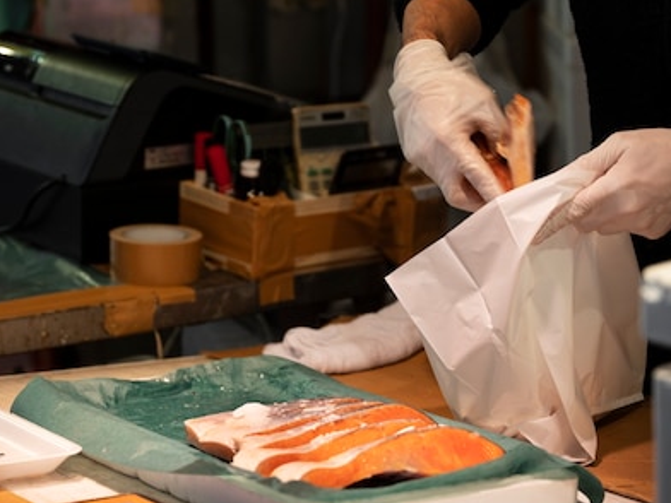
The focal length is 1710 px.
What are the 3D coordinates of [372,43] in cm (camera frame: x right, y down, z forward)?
(12, -70, 574)

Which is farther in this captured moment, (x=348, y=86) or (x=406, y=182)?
(x=348, y=86)

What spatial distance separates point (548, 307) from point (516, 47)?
11.2 ft

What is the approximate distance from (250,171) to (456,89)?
0.75 metres

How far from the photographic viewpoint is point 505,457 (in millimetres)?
2134

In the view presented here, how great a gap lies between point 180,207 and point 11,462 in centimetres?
135

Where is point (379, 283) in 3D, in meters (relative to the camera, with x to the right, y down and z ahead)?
(0.09, 0.07, 3.58)

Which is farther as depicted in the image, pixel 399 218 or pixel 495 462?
pixel 399 218

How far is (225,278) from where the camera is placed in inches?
134

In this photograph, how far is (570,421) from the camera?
7.99 ft

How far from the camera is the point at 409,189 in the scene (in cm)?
351

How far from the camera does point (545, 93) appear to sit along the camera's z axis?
5.71 meters

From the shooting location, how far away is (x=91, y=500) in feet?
6.95

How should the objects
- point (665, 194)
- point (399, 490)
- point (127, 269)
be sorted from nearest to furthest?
point (399, 490) < point (665, 194) < point (127, 269)

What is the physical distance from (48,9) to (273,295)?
239 cm

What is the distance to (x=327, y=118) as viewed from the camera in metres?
3.55

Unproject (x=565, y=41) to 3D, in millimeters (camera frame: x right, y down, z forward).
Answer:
(693, -631, 5174)

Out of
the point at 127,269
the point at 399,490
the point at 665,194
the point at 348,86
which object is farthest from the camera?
the point at 348,86

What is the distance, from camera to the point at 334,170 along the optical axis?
3483 millimetres

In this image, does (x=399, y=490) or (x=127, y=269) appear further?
(x=127, y=269)

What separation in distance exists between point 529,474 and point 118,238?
4.50ft

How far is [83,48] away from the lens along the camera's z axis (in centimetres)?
365

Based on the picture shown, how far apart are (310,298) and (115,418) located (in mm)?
1137
